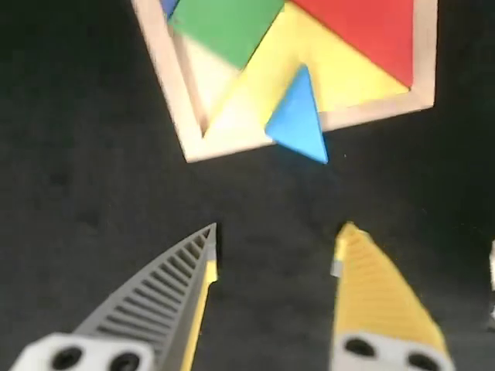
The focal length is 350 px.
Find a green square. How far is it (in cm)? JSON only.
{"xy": [229, 27], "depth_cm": 14.5}
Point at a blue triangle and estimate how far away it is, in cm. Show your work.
Location: (297, 119)
Edges: (266, 125), (318, 113)
Apparent span = √((318 - 266)² + (125 - 113)²) = 53 px
Real span ≈ 2.4 cm
Distance from the camera = focal length · real span / apparent span = 350 · 2.4 / 53 = 15.8 cm
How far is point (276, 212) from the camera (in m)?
0.196
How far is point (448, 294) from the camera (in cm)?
22.7
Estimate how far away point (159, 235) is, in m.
0.201
